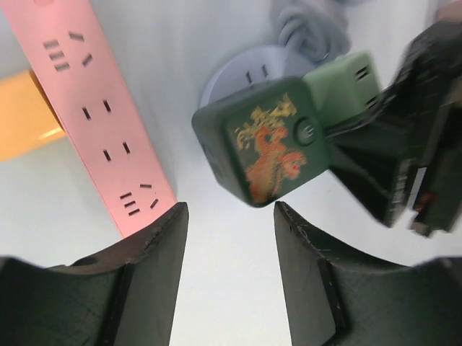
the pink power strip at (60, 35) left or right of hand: Left
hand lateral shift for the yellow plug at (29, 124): 4.7 in left
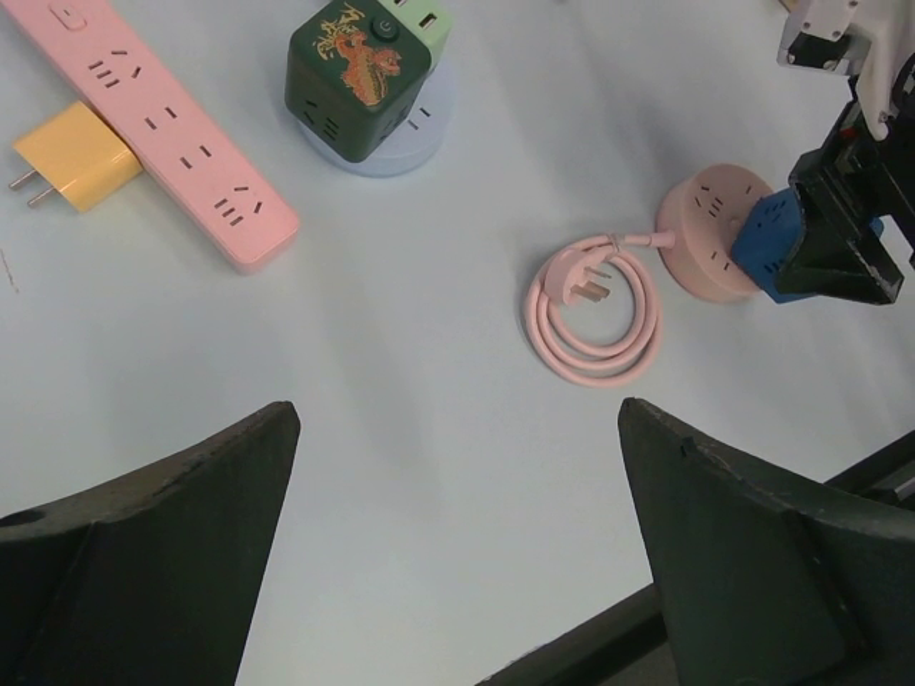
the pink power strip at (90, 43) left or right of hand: Left
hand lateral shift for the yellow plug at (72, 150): 8.0 in left
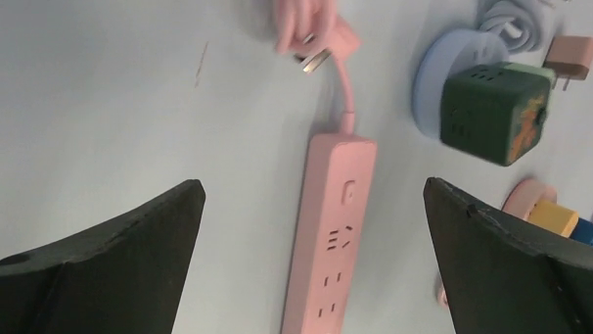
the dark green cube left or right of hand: Right
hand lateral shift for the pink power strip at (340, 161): 0.7 in right
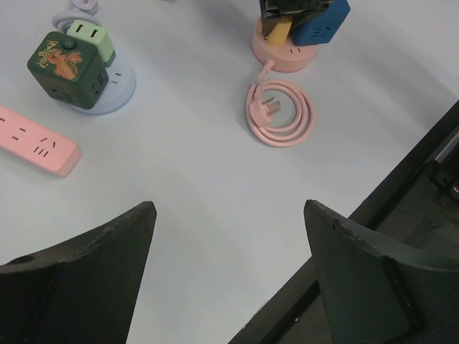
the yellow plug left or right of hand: Right
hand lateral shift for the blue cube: 5.0 in right
